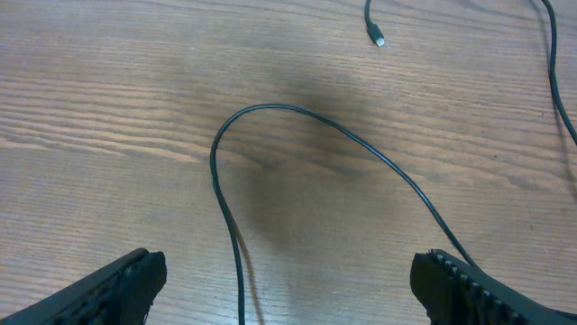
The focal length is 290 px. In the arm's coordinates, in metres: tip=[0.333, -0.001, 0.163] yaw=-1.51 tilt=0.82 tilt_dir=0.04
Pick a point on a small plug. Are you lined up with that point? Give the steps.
Small plug: pixel (375, 35)
Where the gripper would land if it went straight down: (286, 270)
Offset right in the picture ≈ 0.099 m
Offset up in the picture ≈ 0.251 m
Picture right, in the arm's axes = (cos(yaw), sin(yaw)) = (cos(-1.51), sin(-1.51)) = (0.061, -0.998)
Picture up, in the arm's axes = (-sin(yaw), cos(yaw)) = (0.998, 0.061)
Move = offset right × picture right + offset up × picture up = 0.099 × (0.061, -0.998) + 0.251 × (0.998, 0.061) = (0.257, -0.083) m
Target = tip + move = (0.333, -0.001) + (0.257, -0.083) = (0.590, -0.084) m
Length of the move = √(0.257² + (-0.083)²) = 0.270 m
Lined up (within 0.02 m)? 0.270 ≥ 0.02, so no
